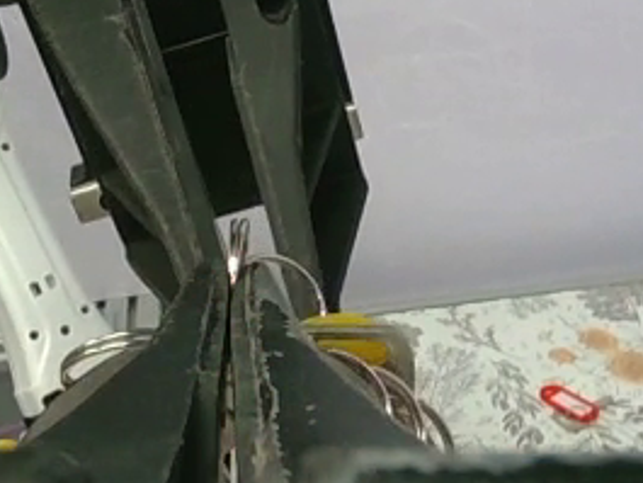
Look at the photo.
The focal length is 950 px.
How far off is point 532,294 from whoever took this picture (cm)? About 87.8 centimetres
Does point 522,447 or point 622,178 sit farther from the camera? Point 622,178
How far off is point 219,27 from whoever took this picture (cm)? About 20.9 centimetres
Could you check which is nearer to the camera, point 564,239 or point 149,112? Point 149,112
